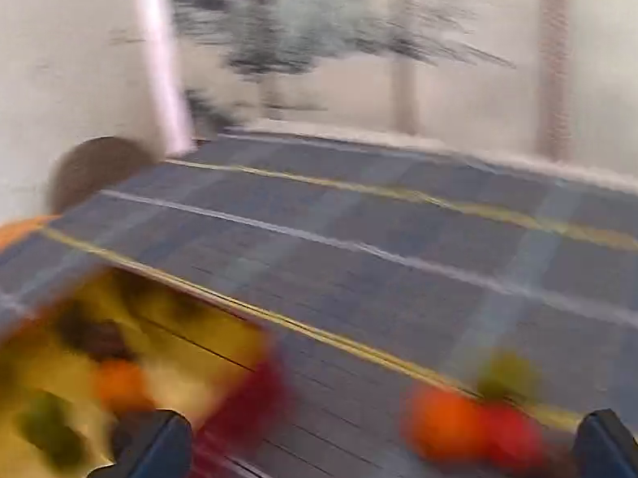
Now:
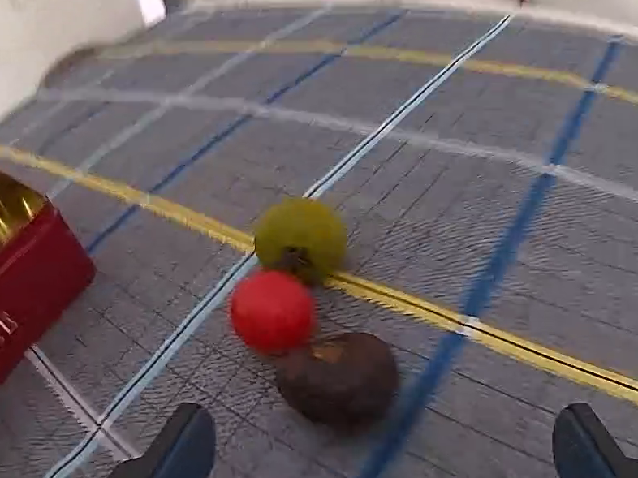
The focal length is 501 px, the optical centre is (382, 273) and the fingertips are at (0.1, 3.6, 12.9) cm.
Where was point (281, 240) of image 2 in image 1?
[502, 385]
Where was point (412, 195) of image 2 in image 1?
[561, 345]
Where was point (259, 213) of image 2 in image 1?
[445, 356]
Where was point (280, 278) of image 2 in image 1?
[506, 413]
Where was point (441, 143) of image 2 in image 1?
[560, 299]
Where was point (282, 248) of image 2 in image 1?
[504, 391]
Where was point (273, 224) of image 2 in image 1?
[492, 372]
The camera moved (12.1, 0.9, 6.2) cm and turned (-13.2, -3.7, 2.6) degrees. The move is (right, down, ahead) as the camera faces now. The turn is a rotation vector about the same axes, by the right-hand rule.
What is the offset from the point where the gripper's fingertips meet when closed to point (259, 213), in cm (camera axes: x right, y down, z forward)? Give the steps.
Same point in image 1: (445, 356)
Lens distortion: small
With the camera's turn undone = (445, 356) rotated by (13.2, 3.7, -2.6) degrees = (479, 236)
Shift in x = 479 − 259 = 220 px
Pixels from centre = 479 − 382 = 97 px
Depth = (focal length × move right − pixels from centre × move ahead) ÷ shift = (501 × 12.1 − 97 × 6.2) ÷ 220 = (6062.1 − 601.4) ÷ 220 = 5460.7 ÷ 220 = 24.8 cm
Right of the camera ≈ -6.3 cm
Down from the camera ≈ -3.1 cm
Offset = (right, down, depth) − fingertips = (-6.3, -3.1, 24.8) − (0.1, 3.6, 12.9) = (-6.4, -6.7, 11.9) cm
Would the fingertips close on that exact spot? no
